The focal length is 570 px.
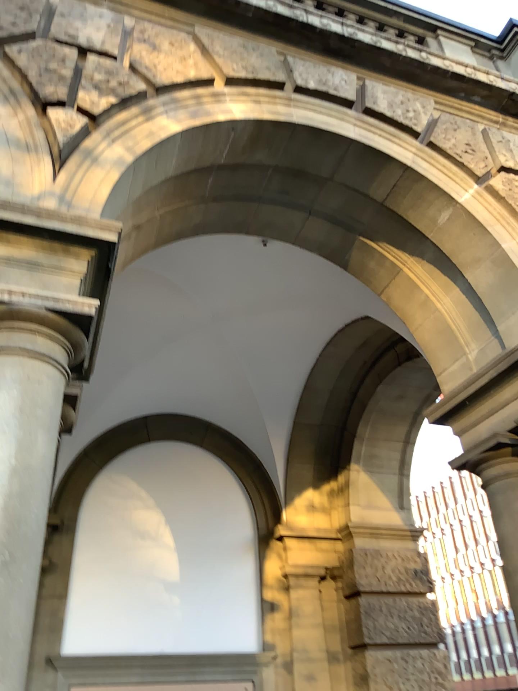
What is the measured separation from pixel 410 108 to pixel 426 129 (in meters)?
0.19

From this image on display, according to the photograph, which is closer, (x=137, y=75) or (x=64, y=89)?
(x=64, y=89)

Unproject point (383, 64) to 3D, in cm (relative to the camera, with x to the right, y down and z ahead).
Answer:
(90, -196, 411)

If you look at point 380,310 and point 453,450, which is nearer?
point 453,450

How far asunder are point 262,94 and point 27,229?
1.88 meters

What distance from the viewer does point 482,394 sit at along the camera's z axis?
3.71 metres

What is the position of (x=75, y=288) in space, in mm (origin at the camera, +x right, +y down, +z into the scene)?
(-776, -211, 2439)

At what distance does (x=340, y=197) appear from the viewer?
4.12m

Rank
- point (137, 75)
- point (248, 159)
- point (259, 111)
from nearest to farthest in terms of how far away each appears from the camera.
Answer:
1. point (137, 75)
2. point (259, 111)
3. point (248, 159)

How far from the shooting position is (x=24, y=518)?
1.91 m

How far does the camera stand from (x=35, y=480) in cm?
198

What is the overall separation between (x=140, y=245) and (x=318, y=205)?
4.34ft

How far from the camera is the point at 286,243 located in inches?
179

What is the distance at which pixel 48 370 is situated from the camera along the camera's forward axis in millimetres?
2172

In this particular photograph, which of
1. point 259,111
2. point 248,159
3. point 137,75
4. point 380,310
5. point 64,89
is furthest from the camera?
point 380,310

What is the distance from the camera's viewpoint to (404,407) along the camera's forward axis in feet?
13.9

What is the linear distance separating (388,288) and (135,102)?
2.30 m

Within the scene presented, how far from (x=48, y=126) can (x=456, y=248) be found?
8.56ft

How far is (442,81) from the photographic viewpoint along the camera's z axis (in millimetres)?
4250

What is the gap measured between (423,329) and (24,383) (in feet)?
9.95

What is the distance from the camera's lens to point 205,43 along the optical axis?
11.7 feet

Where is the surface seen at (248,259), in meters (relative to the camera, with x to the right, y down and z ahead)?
(-0.08, -0.65, 4.71)
